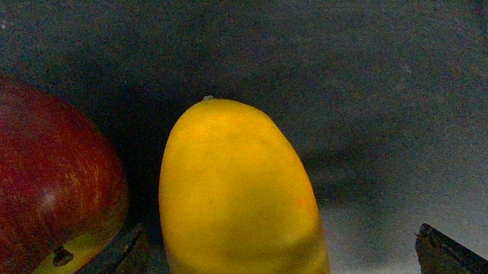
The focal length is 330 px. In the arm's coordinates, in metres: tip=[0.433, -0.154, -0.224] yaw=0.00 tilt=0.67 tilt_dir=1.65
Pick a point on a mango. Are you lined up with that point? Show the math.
Mango: at (232, 196)
Where the gripper would land if lowered straight down: (274, 232)
Offset right in the image ≈ -0.012 m
Offset up in the image ≈ 0.010 m
Image right, in the arm's axes = (cos(yaw), sin(yaw)) = (cos(0.00), sin(0.00)) = (1.000, 0.000)
Image up, in the arm's axes = (-sin(yaw), cos(yaw)) = (0.000, 1.000)
Move = offset right · image right + offset up · image up = -0.012 · (1.000, 0.000) + 0.010 · (0.000, 1.000) = (-0.012, 0.010) m
Target = tip + move = (0.433, -0.154) + (-0.012, 0.010) = (0.421, -0.144) m
Length of the move = √((-0.012)² + 0.010²) = 0.016 m
Lined up (within 0.02 m)? 0.016 < 0.02, so yes
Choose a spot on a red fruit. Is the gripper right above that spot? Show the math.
Red fruit: at (44, 196)
Where the gripper would land if lowered straight down: (274, 232)
Offset right in the image ≈ -0.066 m
Offset up in the image ≈ 0.009 m
Image right, in the arm's axes = (cos(yaw), sin(yaw)) = (cos(0.00), sin(0.00)) = (1.000, 0.000)
Image up, in the arm's axes = (-sin(yaw), cos(yaw)) = (0.000, 1.000)
Move = offset right · image right + offset up · image up = -0.066 · (1.000, 0.000) + 0.009 · (0.000, 1.000) = (-0.066, 0.009) m
Target = tip + move = (0.433, -0.154) + (-0.066, 0.009) = (0.367, -0.145) m
Length of the move = √((-0.066)² + 0.009²) = 0.067 m
Lined up (within 0.02 m)? 0.067 ≥ 0.02, so no
